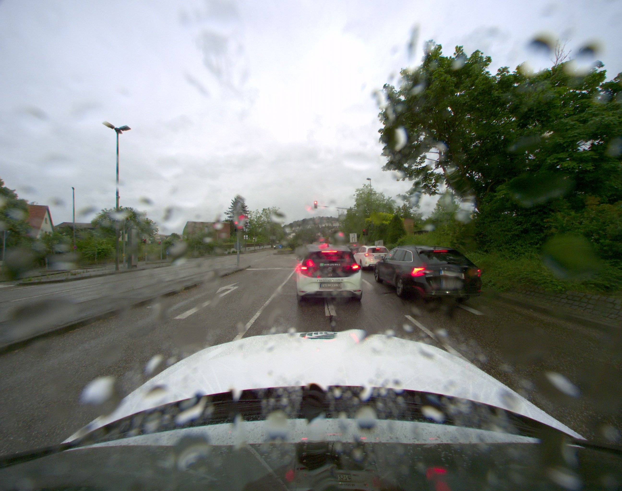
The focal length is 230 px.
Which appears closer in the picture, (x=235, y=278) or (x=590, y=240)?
(x=590, y=240)

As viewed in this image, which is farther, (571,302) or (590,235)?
(590,235)

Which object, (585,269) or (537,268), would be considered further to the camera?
(537,268)

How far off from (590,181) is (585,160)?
77 cm

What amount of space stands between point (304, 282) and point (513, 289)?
6.15 meters

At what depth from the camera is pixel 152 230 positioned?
69501 millimetres

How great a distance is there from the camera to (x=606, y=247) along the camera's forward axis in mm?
5992

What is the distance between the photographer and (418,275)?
18.5 feet

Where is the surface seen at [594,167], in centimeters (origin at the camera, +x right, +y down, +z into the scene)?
(826, -222, 689)

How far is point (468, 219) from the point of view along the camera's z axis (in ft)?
34.9

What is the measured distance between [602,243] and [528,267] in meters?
1.61

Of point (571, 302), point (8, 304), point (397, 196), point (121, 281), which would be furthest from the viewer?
point (397, 196)

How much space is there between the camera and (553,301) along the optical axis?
556 centimetres

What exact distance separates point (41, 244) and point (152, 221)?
1627 inches

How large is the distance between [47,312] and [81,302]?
87cm

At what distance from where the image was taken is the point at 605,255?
612 cm

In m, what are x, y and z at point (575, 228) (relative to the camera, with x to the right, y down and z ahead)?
(7.45, -0.44, 6.67)

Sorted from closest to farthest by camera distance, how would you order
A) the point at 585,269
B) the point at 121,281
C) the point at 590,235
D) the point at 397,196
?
the point at 585,269, the point at 590,235, the point at 121,281, the point at 397,196

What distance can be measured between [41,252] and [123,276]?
32.2m

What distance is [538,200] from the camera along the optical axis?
8148 millimetres

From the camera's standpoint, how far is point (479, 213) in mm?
10568

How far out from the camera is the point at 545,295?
586cm

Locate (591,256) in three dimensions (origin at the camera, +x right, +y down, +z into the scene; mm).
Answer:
(7385, 325, 6230)
